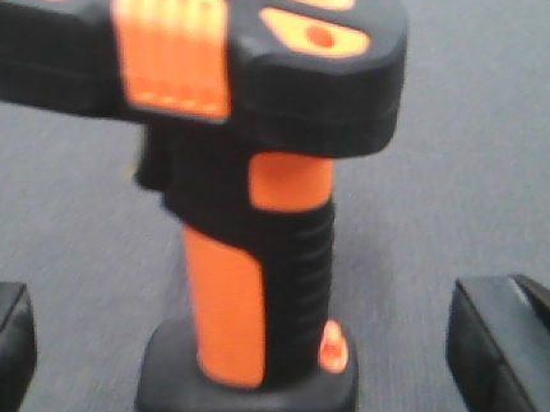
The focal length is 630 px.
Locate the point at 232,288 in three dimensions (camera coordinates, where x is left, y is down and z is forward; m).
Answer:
(0.013, 0.025, 0.193)

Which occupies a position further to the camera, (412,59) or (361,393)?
(412,59)

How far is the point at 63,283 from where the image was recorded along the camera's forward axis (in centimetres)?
28.9

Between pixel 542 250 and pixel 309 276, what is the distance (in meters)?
0.159

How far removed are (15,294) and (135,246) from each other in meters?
0.208

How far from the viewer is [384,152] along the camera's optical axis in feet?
1.195

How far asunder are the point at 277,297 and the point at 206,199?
4.2cm

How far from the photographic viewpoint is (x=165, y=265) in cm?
29.7

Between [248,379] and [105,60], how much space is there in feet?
0.425

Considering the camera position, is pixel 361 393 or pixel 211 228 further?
pixel 361 393

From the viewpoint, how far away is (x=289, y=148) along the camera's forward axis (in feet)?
0.475

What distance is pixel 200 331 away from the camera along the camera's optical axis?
21.4cm

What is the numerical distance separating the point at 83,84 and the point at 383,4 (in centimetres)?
7.3

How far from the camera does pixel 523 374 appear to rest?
0.295 feet

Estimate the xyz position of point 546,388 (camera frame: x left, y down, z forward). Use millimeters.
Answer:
(-35, 23, 87)

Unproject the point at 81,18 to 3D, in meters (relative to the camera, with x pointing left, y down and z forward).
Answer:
(0.039, -0.038, 0.123)

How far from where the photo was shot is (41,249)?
306 millimetres

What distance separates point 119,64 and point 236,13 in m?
0.028

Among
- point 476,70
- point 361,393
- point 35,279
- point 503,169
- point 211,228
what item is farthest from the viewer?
point 476,70

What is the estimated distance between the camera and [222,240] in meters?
0.181

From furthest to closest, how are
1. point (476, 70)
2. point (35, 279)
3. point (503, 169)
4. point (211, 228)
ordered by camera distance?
point (476, 70) → point (503, 169) → point (35, 279) → point (211, 228)

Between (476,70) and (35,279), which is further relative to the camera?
(476,70)

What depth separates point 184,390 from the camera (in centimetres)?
22.5
